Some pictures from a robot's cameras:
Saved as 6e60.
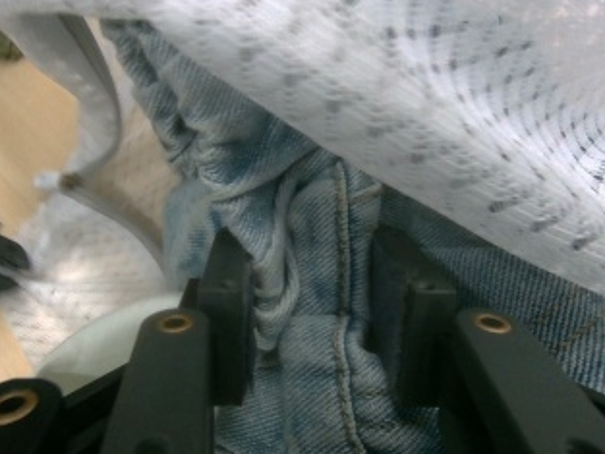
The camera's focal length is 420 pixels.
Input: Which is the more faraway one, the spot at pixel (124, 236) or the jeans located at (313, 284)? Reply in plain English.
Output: The spot at pixel (124, 236) sits farther back.
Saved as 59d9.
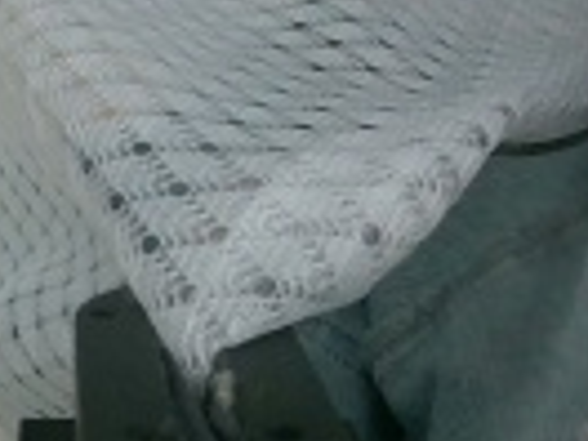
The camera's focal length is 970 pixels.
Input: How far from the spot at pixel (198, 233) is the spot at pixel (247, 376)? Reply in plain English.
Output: It comes to 0.7 inches.
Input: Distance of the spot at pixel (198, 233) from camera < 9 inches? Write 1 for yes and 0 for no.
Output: 1
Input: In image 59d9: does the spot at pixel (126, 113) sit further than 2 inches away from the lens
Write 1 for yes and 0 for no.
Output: 1
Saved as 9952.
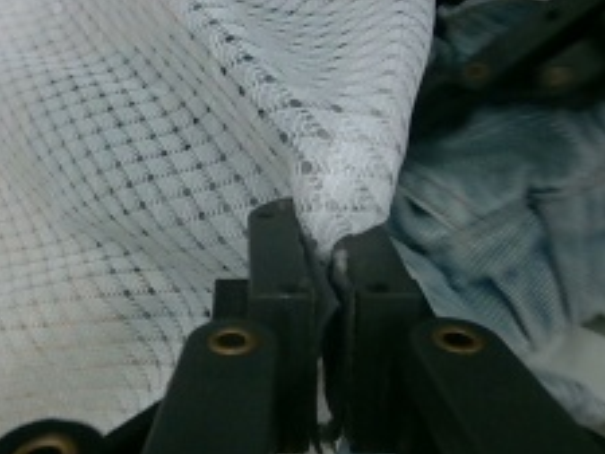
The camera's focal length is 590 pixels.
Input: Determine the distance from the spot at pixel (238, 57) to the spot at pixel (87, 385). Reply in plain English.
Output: Best guess: 5.1 inches.
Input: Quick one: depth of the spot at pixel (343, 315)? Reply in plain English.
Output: The camera is 3.3 inches from the spot at pixel (343, 315).
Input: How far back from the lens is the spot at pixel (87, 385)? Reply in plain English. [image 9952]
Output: It's roughly 7.8 inches from the lens.
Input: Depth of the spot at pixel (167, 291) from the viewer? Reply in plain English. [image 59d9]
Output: Roughly 3.7 inches from the viewpoint.
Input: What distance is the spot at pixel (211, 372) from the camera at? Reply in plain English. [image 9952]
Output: 2.6 inches, roughly.
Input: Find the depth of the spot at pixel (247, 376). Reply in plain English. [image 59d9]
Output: Its depth is about 3.4 inches.
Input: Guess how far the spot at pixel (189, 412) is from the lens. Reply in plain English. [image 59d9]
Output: I'd estimate 3.5 inches.
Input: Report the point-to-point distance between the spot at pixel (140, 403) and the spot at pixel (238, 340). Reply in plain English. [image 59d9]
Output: Looks like 0.5 inches.
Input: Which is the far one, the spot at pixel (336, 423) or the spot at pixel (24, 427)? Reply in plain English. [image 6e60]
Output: It would be the spot at pixel (336, 423).
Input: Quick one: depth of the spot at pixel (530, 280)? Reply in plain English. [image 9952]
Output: It's 8.2 inches away.
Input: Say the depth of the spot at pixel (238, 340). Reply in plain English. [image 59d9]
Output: Around 3.6 inches.
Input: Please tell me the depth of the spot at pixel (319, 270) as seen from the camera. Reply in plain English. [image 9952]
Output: Roughly 3.6 inches from the viewpoint.
